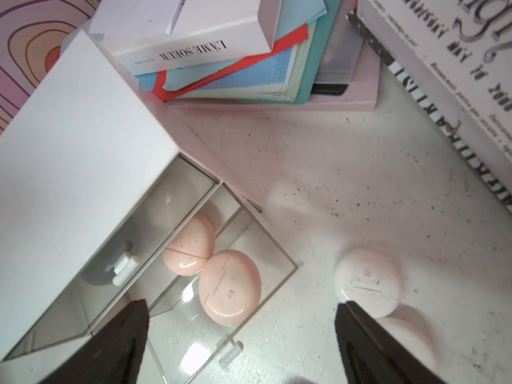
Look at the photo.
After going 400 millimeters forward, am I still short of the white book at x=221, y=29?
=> No.
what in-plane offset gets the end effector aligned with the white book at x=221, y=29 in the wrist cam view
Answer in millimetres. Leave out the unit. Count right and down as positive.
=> -28, -129
